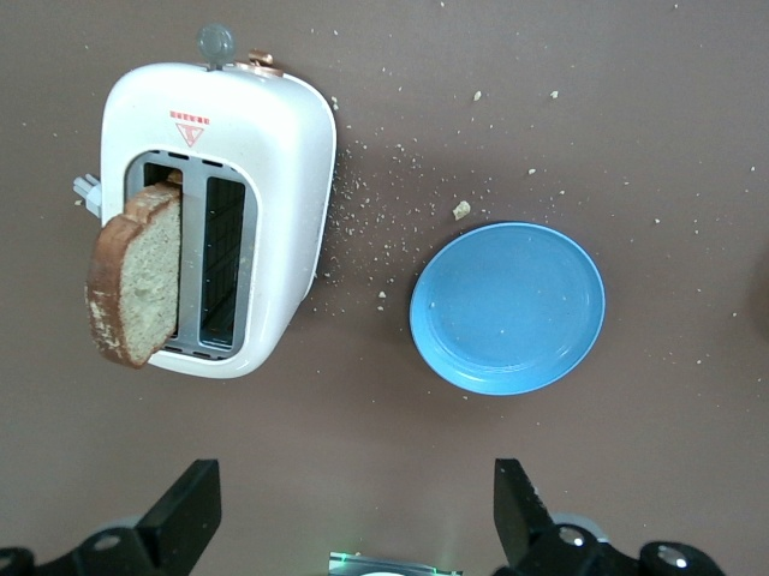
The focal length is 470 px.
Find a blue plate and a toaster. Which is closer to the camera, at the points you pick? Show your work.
Blue plate: at (508, 303), depth ≈ 49.3 cm
Toaster: at (246, 131), depth ≈ 28.4 cm
Comparison: 28.4 < 49.3
Closer: toaster
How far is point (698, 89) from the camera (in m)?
0.407
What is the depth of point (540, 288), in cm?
48.4
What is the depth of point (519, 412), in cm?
55.7
